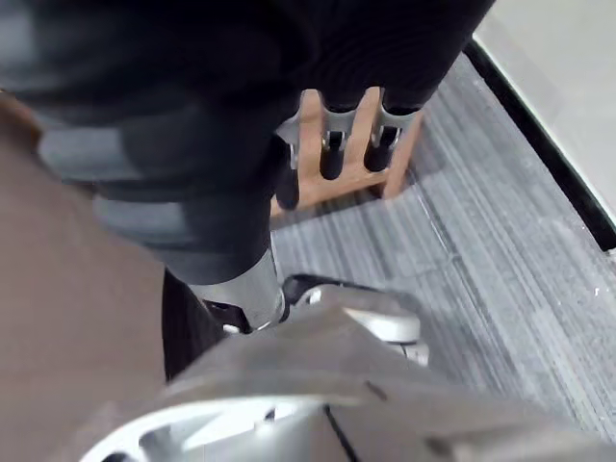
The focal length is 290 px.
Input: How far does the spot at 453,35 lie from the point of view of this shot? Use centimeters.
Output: 6.2 cm
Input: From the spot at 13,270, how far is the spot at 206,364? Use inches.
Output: 15.2 in
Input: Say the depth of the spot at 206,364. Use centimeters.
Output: 8.7 cm
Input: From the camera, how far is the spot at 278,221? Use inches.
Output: 28.6 in
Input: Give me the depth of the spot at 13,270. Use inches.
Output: 12.9 in
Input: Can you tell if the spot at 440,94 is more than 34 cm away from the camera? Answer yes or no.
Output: yes
